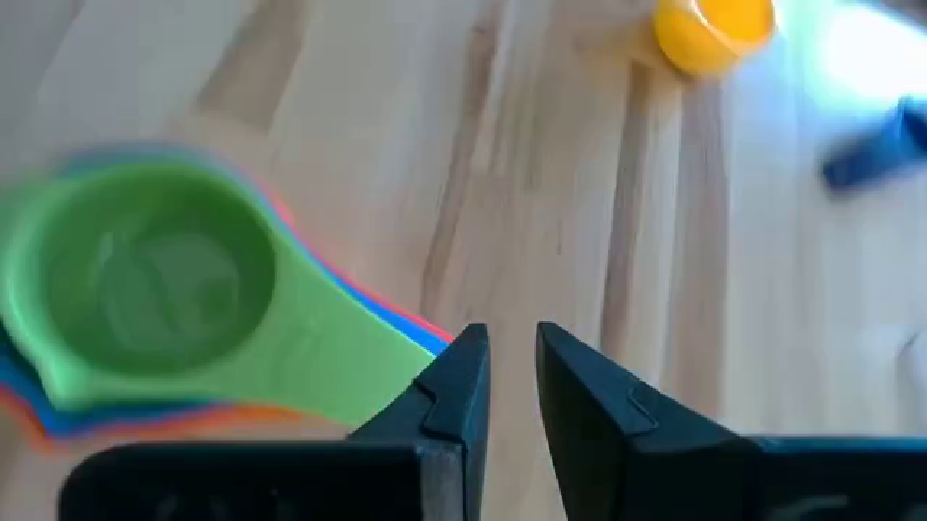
For the TCP to reach the green measuring cup located at (149, 246), what translation is needed in the TCP frame? In cm, please.
=> Left by 11.7 centimeters, then up by 0.7 centimeters, then forward by 4.9 centimeters
the depth at the orange cup located at (713, 31)? In cm, please.
=> 27.2 centimeters
In the left-right direction, how far is the orange cup located at (713, 31) from the fingers? In cm, please.
=> Right by 13.0 centimeters
From the gripper's perspective, how far above or below its aim is the orange cup located at (713, 31)? In cm, please.
=> Up by 8.7 centimeters
